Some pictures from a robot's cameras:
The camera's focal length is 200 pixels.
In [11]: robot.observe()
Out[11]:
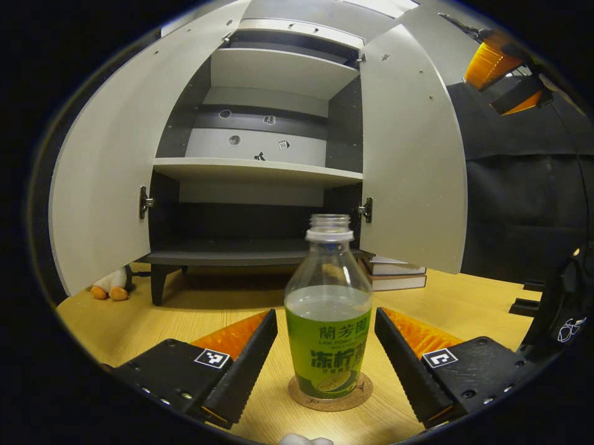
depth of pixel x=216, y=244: 0.446 m
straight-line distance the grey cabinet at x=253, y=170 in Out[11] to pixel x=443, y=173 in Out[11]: 0.329 m
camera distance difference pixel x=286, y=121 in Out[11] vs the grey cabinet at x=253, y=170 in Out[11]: 0.243 m
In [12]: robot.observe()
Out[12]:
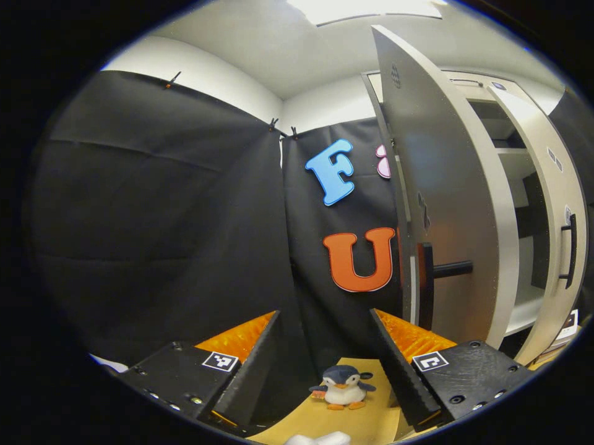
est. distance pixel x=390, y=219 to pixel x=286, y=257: 0.522 m
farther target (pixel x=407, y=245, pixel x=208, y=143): pixel x=208, y=143
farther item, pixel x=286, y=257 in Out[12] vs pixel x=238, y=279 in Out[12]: pixel x=286, y=257 in Out[12]
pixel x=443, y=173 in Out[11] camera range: 0.223 m
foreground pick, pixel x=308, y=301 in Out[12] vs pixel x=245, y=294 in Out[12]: pixel x=245, y=294 in Out[12]
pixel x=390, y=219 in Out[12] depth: 0.787 m
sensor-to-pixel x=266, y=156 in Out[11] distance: 0.602 m
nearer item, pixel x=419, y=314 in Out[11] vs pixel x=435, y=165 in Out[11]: pixel x=435, y=165 in Out[11]
